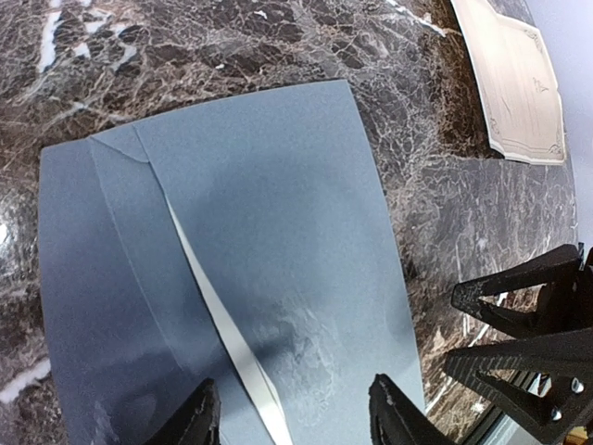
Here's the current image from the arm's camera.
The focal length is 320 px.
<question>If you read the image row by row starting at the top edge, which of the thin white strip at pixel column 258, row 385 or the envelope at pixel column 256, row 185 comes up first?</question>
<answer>the envelope</answer>
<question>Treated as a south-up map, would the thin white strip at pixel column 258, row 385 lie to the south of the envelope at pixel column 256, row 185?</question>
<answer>no</answer>
